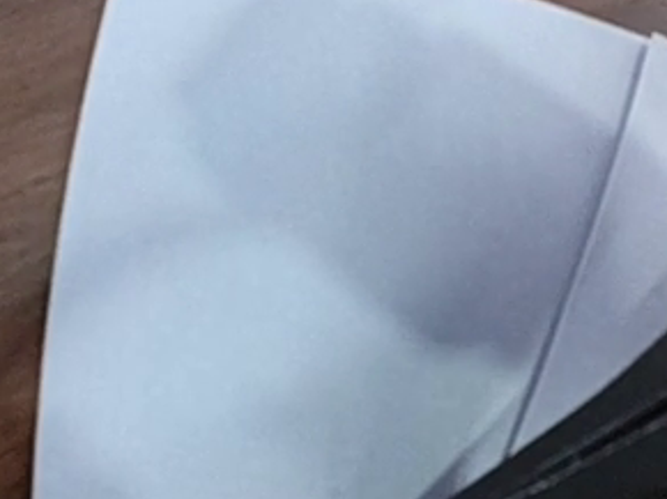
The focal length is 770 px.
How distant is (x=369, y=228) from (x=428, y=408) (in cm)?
2.6

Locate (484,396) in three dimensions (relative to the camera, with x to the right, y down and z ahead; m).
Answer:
(0.021, 0.021, 0.107)

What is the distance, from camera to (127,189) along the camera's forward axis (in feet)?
0.329

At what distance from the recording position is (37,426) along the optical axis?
89mm

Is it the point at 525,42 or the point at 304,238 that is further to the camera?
the point at 525,42

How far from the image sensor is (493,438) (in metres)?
0.106

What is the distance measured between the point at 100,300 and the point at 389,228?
0.041 meters

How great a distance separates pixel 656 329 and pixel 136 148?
3.38 inches

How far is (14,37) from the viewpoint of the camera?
0.101 meters

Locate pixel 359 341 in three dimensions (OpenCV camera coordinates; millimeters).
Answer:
(4, 12, 104)

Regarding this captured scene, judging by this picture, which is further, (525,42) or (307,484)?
(525,42)

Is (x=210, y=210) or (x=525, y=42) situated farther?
(x=525, y=42)

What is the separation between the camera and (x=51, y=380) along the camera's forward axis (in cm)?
9.1

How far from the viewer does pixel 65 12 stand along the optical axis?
104mm

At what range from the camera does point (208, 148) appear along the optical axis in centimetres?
10.5

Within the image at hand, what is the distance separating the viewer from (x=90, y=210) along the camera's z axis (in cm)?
9.8

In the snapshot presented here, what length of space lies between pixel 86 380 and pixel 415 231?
0.050 meters

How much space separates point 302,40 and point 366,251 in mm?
34

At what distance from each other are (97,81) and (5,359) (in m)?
0.039

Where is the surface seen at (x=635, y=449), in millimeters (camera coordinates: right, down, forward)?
(29, 20, 70)

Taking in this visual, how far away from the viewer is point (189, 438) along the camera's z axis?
0.094 m
